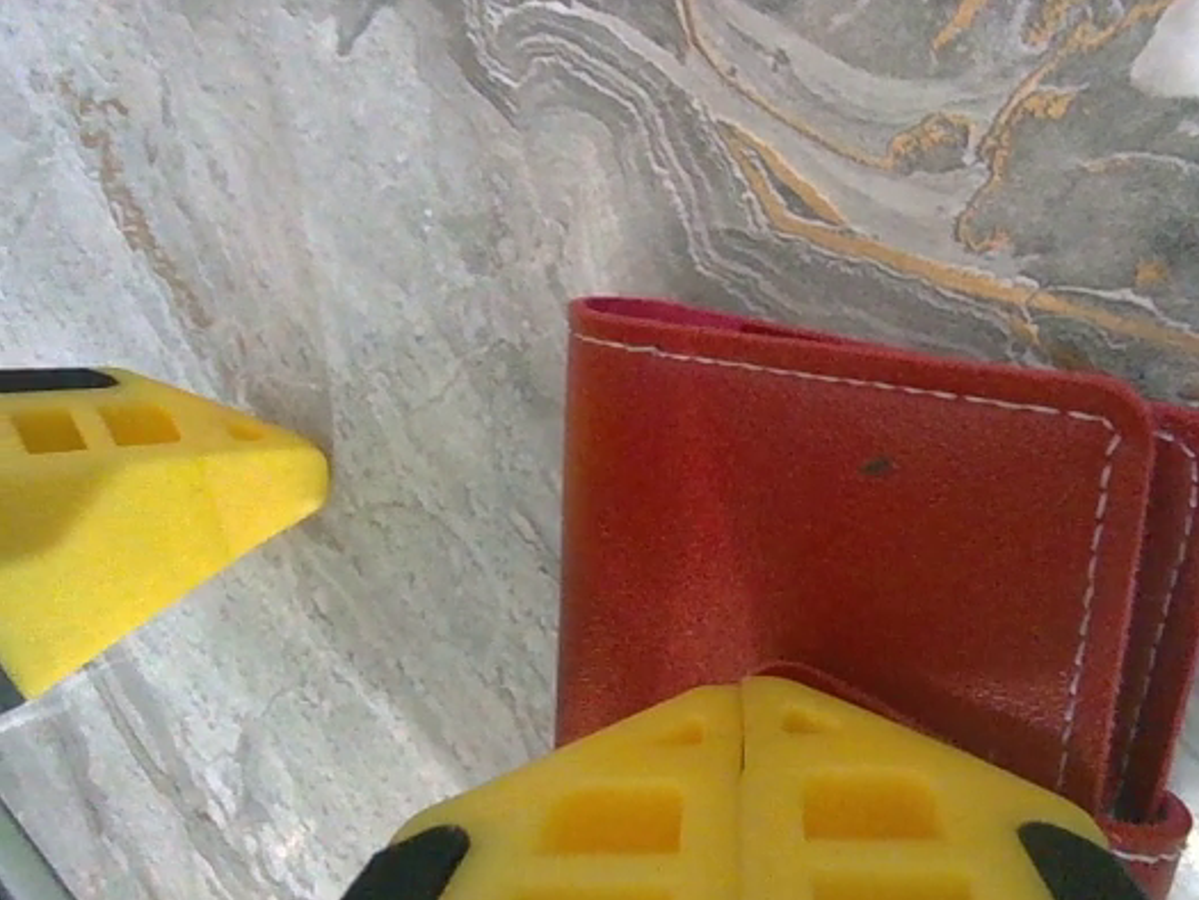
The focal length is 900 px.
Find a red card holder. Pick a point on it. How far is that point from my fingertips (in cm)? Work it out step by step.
Where the fingertips would meet: pixel (741, 727), depth ≈ 9.3 cm
Red card holder: pixel (974, 549), depth ≈ 8.4 cm
Forward = object depth - fingertip depth = 8.4 - 9.3 = -0.9 cm
Right of the fingertips ≈ 2.2 cm
Down from the fingertips ≈ -2.0 cm
Straight-line distance = sqrt(forward^2 + right^2 + down^2) = sqrt((-0.9)^2 + 2.2^2 + (-2.0)^2) = 3.1 cm
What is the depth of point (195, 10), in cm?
16.8
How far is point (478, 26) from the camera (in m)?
0.13
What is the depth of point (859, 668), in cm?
9.2
